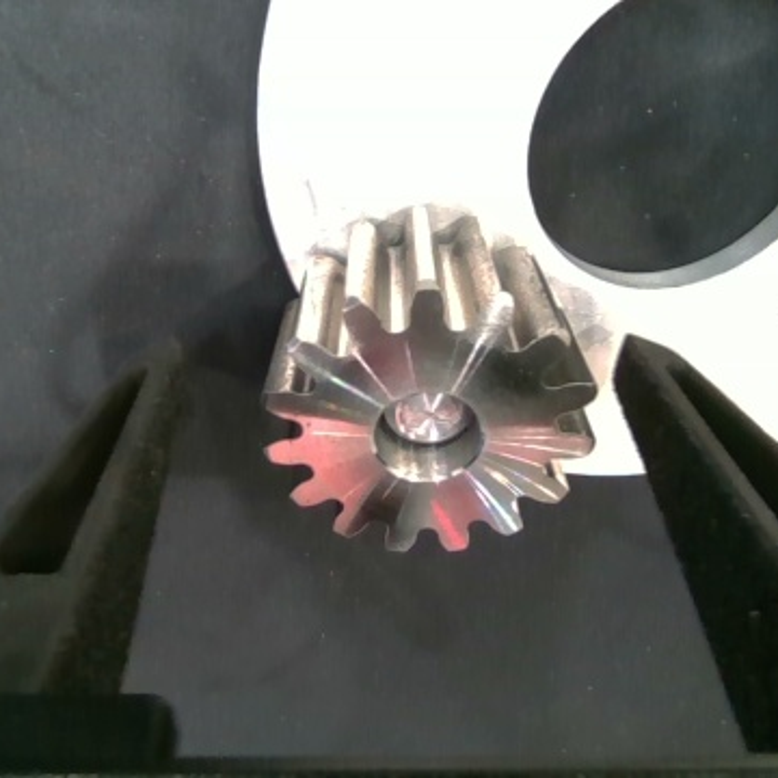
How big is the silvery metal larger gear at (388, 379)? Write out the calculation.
Physical span ≈ 4.6 cm
Endpoints: (269, 379), (593, 379)
Span in pixels = 593 - 269 = 324 px
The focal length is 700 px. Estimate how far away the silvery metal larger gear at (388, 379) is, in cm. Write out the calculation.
Distance = focal length * physical span / span in pixels = 700 * 4.6 / 324 = 9.9 cm
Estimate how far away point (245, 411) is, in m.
0.153
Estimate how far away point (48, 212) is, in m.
0.129
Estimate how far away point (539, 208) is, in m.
0.124
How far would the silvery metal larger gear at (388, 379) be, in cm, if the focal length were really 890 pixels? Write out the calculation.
Distance = focal length * physical span / span in pixels = 890 * 4.6 / 324 = 12.6 cm
